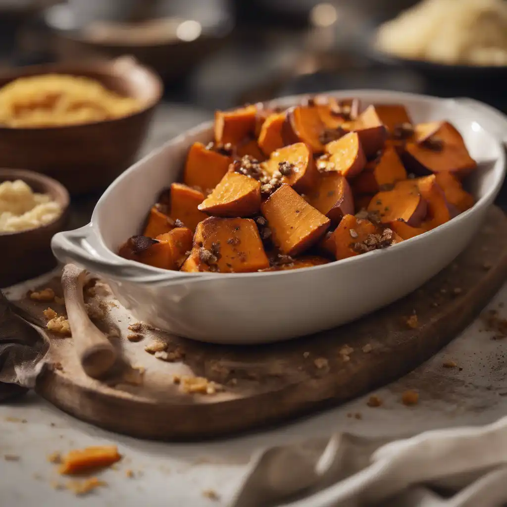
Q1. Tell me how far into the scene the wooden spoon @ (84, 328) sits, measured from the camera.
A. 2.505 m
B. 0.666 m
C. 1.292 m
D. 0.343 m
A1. B

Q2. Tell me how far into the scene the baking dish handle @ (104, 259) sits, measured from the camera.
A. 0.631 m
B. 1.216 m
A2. A

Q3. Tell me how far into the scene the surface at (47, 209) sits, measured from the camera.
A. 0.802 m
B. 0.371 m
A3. A

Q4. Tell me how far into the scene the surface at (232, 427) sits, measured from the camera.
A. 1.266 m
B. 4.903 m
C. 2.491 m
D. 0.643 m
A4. D

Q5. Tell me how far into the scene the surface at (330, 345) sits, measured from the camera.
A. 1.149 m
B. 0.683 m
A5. B

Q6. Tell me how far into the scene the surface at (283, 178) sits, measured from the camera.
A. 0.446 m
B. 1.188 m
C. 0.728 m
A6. C

